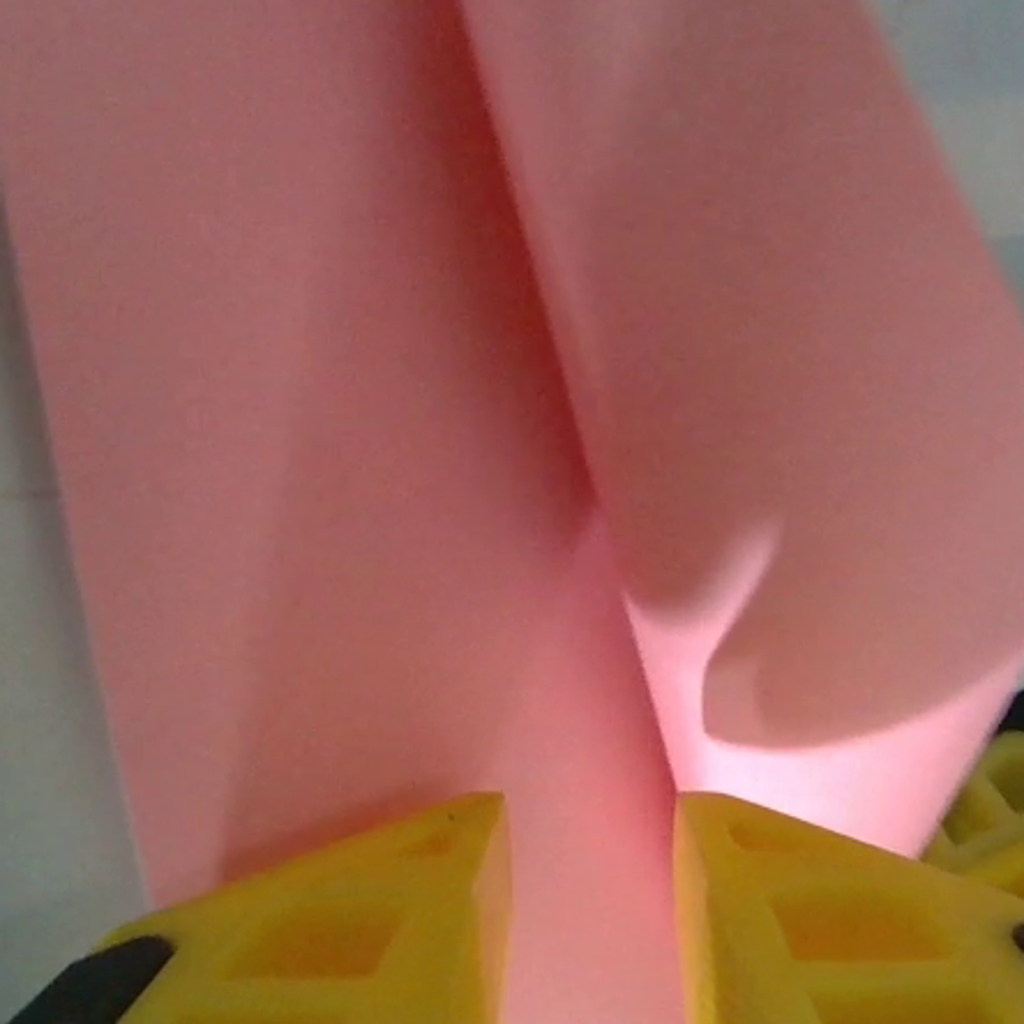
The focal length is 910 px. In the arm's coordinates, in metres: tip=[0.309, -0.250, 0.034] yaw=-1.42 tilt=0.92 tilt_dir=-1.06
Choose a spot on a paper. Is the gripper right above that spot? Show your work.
Paper: pixel (298, 409)
Spot straight below the gripper: (471, 788)
Offset right in the picture ≈ -0.020 m
Offset up in the picture ≈ 0.046 m
Picture right, in the arm's axes = (cos(yaw), sin(yaw)) = (cos(-1.42), sin(-1.42)) = (0.150, -0.989)
Picture up, in the arm's axes = (-sin(yaw), cos(yaw)) = (0.989, 0.150)
Move = offset right × picture right + offset up × picture up = -0.020 × (0.150, -0.989) + 0.046 × (0.989, 0.150) = (0.042, 0.027) m
Goal = tip + move = (0.309, -0.250) + (0.042, 0.027) = (0.351, -0.223) m
Distance to move = √(0.042² + 0.027²) = 0.050 m
Lined up (within 0.02 m)? 0.050 ≥ 0.02, so no
